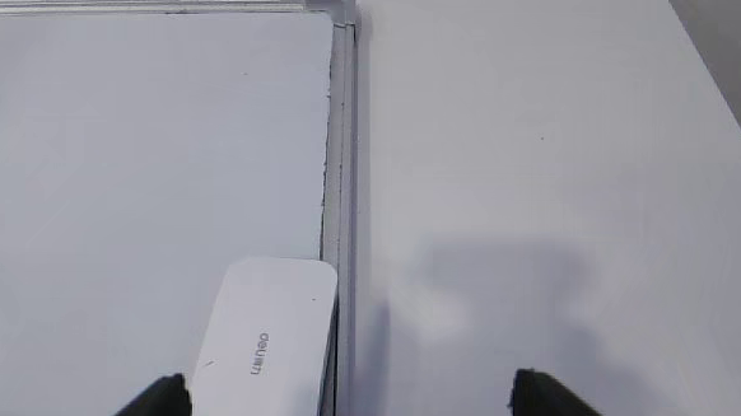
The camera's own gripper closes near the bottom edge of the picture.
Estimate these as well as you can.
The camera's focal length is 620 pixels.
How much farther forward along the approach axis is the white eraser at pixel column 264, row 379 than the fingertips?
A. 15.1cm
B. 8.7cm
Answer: A
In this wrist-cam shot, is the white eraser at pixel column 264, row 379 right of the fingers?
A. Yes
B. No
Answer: B
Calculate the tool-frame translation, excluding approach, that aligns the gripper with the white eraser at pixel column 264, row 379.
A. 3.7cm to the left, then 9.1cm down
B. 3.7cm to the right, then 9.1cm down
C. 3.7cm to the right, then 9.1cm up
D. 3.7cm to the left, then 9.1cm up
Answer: A
